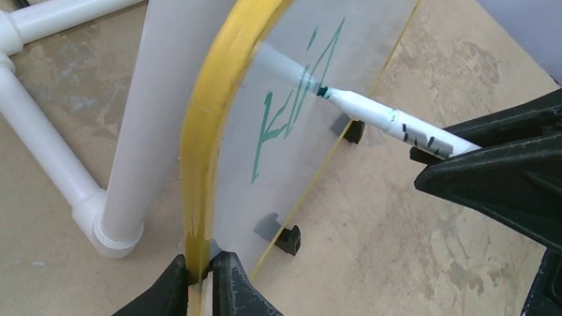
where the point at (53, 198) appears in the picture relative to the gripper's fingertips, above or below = above
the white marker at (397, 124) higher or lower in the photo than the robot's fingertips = higher
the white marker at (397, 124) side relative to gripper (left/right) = right
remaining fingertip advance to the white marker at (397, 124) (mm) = 41
